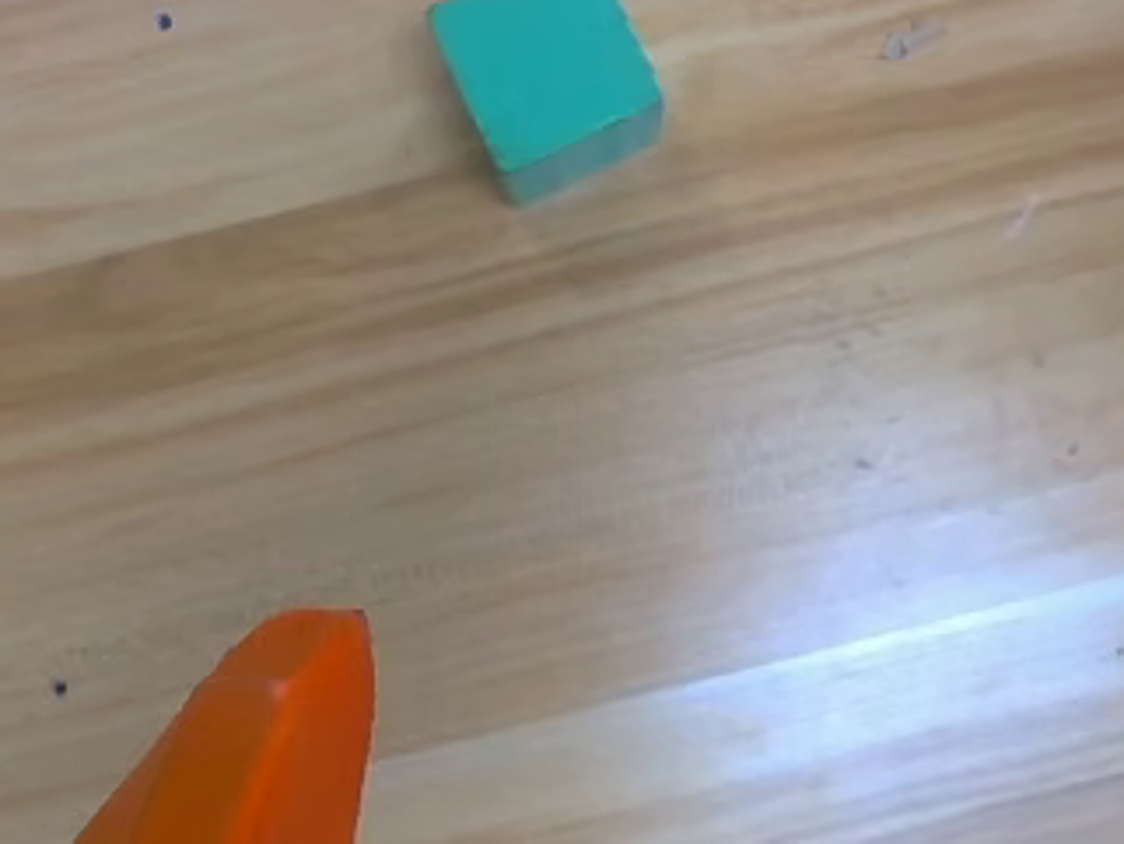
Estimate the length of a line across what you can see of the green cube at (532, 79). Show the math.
True span ~ 3.9 cm
Edges: (471, 109), (632, 32)
Apparent span = sqrt((632 - 471)**2 + (109 - 32)**2) = 178 px
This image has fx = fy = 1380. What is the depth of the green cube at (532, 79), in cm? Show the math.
Distance = focal length * true span / apparent span = 1380 * 3.9 / 178 = 30.2 cm
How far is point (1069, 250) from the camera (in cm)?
35.1
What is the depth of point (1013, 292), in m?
0.35
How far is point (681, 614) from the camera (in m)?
0.35
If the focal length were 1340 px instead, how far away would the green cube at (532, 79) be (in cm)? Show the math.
Distance = focal length * true span / apparent span = 1340 * 3.9 / 178 = 29.4 cm
